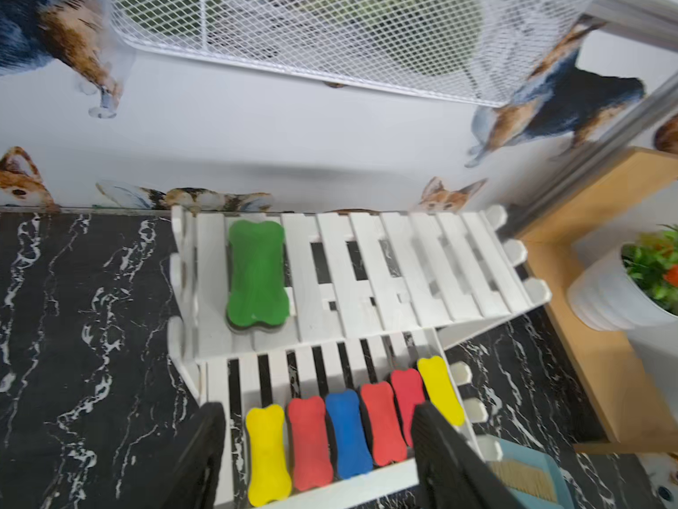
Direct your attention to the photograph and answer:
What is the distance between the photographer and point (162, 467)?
0.216 feet

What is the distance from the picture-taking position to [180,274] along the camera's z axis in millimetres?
176

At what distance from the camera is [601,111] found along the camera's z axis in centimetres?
56.8

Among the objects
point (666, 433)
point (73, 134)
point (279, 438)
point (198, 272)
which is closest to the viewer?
point (198, 272)

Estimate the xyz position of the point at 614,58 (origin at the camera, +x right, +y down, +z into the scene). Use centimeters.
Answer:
(42.0, -28.1, 48.0)

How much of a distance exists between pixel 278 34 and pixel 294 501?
366mm

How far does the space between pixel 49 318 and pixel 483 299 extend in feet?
1.750

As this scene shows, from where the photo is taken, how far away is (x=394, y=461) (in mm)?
303

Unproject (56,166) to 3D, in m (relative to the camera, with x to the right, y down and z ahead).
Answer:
(-0.426, -0.124, 0.419)

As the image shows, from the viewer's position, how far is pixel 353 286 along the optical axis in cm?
22.6

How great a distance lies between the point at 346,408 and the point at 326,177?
1.250 feet

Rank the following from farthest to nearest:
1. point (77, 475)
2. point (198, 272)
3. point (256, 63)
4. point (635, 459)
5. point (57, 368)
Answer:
point (635, 459), point (57, 368), point (77, 475), point (256, 63), point (198, 272)

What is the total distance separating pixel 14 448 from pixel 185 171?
0.388 metres

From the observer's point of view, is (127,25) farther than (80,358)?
No

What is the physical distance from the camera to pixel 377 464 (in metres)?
0.291

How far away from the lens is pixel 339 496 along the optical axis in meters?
0.272

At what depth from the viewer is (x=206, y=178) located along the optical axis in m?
0.500

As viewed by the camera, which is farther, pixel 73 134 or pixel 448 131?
pixel 448 131

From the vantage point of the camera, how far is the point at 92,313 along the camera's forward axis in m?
0.401

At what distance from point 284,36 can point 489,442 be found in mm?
407

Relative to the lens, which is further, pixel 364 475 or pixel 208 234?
pixel 364 475

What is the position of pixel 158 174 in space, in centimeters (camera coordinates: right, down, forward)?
(-30.0, -12.4, 47.2)

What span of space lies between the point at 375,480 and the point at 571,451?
44.8 centimetres
